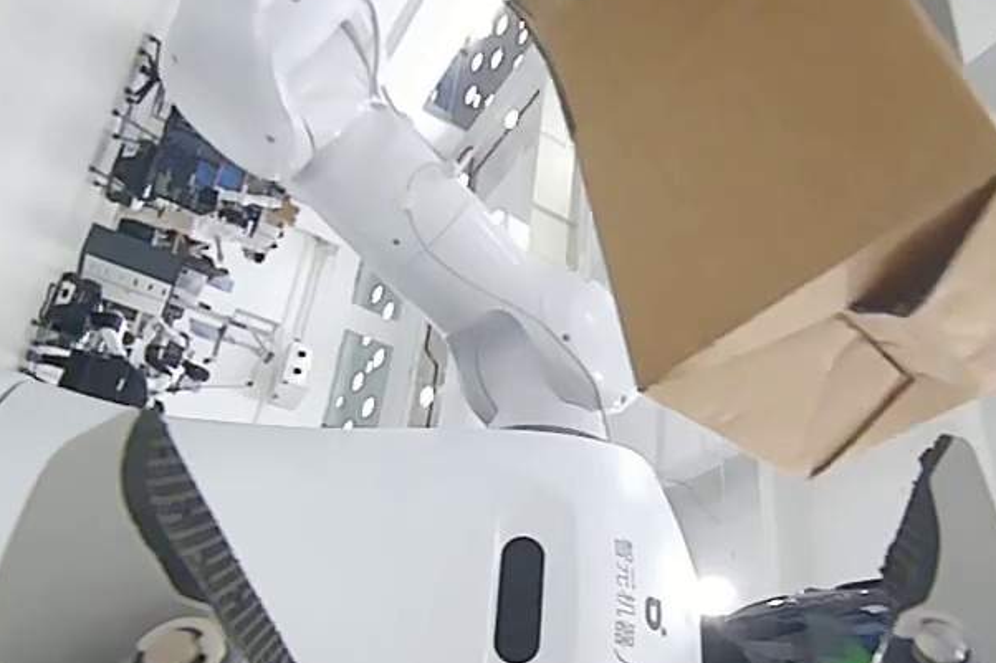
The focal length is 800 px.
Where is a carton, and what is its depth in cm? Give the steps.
Pixel: (776, 181)
Opposite edges: (600, 240), (963, 79)
Span in the image = √((963 - 600)² + (240 - 79)²) = 397 px
Actual span ≈ 7.7 cm
Depth = focal length · actual span / span in the image = 800 · 7.7 / 397 = 15.5 cm
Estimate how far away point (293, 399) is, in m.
6.597
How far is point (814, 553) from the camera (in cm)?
506.9
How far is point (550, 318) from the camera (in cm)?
57.8
